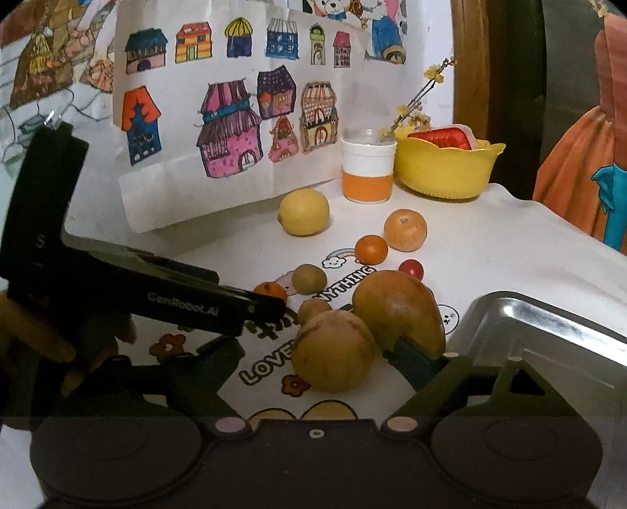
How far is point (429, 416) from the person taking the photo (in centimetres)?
5.7

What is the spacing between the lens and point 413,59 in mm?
451

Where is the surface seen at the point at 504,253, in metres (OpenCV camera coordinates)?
(0.231, -0.020, 0.306)

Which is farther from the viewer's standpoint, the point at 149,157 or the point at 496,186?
the point at 496,186

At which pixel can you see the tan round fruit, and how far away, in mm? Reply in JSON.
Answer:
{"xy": [333, 350], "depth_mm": 159}

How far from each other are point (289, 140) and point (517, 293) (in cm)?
31.3

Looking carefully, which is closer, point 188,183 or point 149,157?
point 149,157

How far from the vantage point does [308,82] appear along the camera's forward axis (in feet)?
1.089

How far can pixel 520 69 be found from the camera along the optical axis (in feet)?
1.528

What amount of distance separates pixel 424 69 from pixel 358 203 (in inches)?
14.51

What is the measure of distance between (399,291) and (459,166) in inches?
11.73

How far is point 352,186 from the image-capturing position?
0.423 meters

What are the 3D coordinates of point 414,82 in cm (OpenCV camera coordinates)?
(19.9, -38.0, 48.3)

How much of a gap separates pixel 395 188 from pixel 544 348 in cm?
37.1

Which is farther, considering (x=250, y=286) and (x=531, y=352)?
(x=250, y=286)

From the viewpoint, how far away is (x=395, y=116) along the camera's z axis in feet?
1.602

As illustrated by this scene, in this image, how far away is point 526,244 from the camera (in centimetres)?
32.1

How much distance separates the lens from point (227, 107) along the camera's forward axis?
277 millimetres
